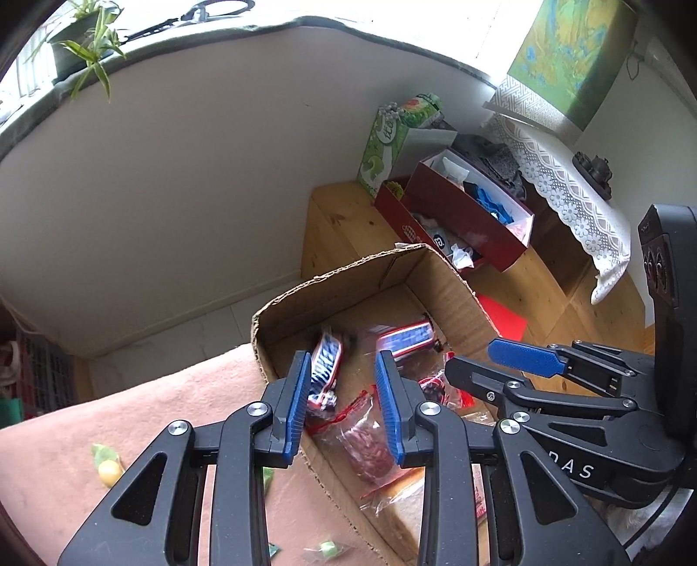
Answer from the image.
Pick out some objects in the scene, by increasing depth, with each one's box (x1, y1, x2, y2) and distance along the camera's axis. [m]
1. packaged bread: [373, 465, 486, 556], 0.140 m
2. red plastic snack packet: [308, 391, 403, 488], 0.169 m
3. red plastic snack packet: [419, 376, 447, 405], 0.197 m
4. brown cardboard box: [252, 244, 497, 566], 0.270 m
5. green and white carton: [358, 93, 457, 197], 0.546 m
6. dark red box: [403, 149, 534, 271], 0.576 m
7. dark red box: [374, 177, 486, 274], 0.641 m

